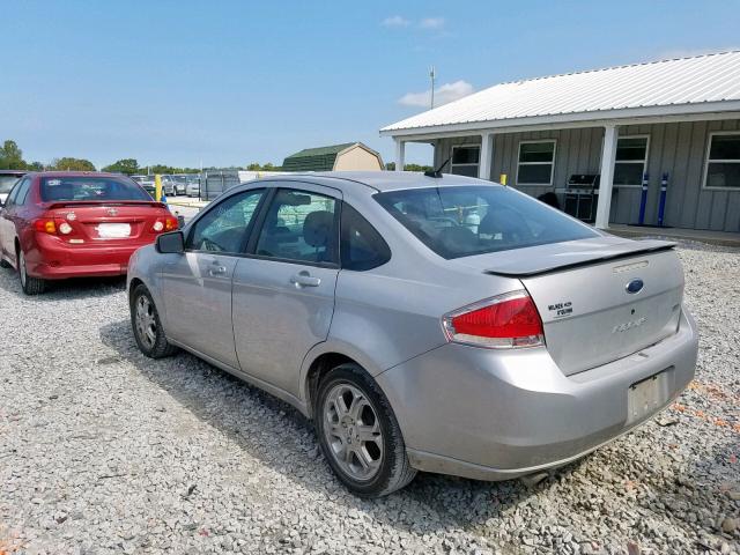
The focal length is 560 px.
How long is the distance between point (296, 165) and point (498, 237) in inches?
1136

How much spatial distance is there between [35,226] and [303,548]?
5.99 meters

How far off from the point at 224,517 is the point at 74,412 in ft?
5.74

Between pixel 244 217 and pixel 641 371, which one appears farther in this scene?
pixel 244 217

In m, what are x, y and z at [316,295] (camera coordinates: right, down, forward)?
(-0.28, 0.09, 2.90)

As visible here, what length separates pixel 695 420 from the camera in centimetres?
354

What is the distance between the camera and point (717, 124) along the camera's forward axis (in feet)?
41.9

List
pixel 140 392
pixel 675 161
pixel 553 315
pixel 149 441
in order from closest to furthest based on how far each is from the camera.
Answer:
pixel 553 315, pixel 149 441, pixel 140 392, pixel 675 161

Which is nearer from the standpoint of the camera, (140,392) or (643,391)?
(643,391)

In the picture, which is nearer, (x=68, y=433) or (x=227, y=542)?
(x=227, y=542)

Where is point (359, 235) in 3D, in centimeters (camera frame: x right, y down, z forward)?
(-6, -21, 287)

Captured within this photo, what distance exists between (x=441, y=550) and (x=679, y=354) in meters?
1.50

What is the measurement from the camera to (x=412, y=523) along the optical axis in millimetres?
2605

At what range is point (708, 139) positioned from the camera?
12.9 meters

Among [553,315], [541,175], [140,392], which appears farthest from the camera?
[541,175]

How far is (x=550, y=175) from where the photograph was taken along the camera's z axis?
53.0 feet

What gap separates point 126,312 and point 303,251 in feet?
13.1

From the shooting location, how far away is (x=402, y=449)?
256cm

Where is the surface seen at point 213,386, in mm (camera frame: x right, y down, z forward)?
(-1175, 820, 4234)

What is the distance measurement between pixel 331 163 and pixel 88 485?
2445 cm

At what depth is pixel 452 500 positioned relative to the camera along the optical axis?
278 cm

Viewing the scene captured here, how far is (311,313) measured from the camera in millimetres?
2916

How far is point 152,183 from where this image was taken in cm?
3609
